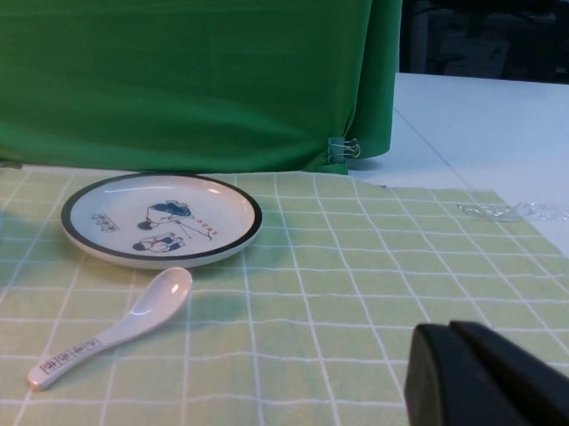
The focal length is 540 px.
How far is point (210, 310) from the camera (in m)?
0.422
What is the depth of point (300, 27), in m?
0.607
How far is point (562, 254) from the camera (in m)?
0.554
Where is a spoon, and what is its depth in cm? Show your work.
Location: (159, 303)
Opposite edges: (37, 390), (190, 276)
Size in the image = √((190 - 37)² + (390 - 276)²) = 191 px
Actual size ≈ 13.2 cm
Distance = focal length × actual size / size in the image = 540 × 13.2 / 191 = 37.3 cm
